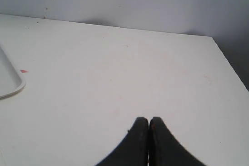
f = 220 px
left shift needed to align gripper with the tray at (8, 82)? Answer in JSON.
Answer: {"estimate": true}
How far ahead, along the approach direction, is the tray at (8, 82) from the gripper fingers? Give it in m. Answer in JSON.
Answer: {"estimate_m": 0.284}
